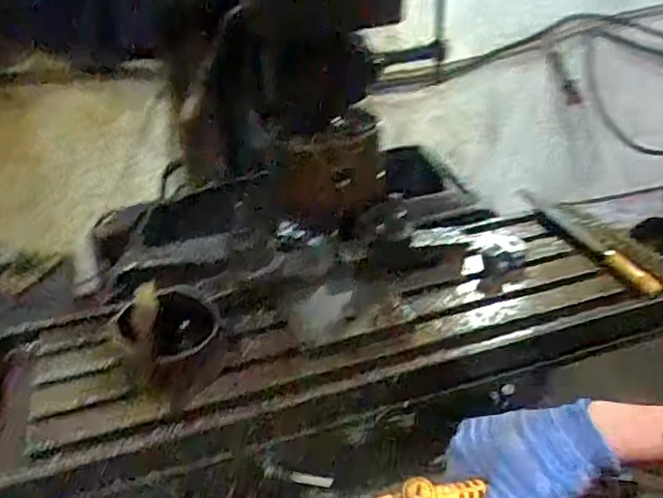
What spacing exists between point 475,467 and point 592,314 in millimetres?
347

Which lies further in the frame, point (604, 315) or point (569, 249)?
point (569, 249)

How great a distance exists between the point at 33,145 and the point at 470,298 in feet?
4.519

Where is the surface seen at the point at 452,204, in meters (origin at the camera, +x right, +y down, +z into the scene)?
(0.172, -0.063, 0.837)

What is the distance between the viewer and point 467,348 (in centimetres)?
61.2

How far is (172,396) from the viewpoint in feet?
1.820

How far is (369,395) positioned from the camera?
589 mm

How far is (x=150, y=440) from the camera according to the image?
54.2 cm

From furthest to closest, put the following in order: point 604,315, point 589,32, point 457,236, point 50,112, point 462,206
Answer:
point 589,32 → point 50,112 → point 462,206 → point 457,236 → point 604,315

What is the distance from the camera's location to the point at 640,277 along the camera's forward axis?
2.216 ft

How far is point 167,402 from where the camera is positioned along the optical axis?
0.551m

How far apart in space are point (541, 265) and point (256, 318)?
0.363m

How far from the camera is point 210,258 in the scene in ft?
2.552

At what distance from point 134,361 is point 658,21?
2.168 metres

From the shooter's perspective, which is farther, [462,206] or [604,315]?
[462,206]

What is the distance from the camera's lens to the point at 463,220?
83.1cm

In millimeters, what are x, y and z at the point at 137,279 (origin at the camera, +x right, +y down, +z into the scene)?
(-245, 39, 734)

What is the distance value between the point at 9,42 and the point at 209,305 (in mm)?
1137

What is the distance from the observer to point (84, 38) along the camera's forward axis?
4.612 ft

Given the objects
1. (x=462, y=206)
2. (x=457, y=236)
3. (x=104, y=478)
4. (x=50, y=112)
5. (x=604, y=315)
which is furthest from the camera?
(x=50, y=112)

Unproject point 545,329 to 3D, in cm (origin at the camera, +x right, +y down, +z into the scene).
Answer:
(23.1, 8.7, 63.7)

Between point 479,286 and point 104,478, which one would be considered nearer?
point 104,478

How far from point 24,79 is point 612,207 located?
2.166m
